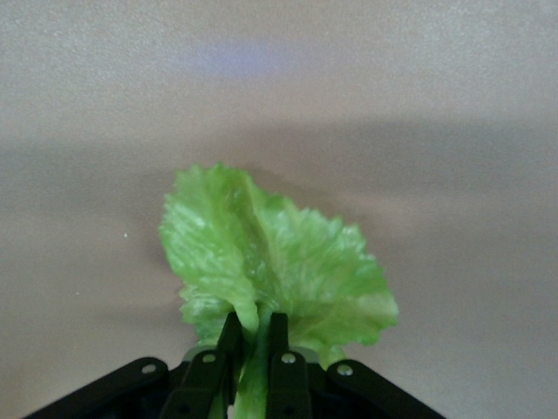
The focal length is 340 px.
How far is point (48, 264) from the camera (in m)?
0.152
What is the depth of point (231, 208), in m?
0.140
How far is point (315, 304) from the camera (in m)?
0.149
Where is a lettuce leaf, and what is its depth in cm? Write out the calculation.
Position in the image: (271, 261)
Edge pixels: (163, 248), (387, 284)
Apparent size = sqrt((387 - 163)**2 + (284 - 248)**2) = 227 px
Actual size ~ 9.9 cm
Depth = focal length * actual size / apparent size = 340 * 9.9 / 227 = 14.8 cm
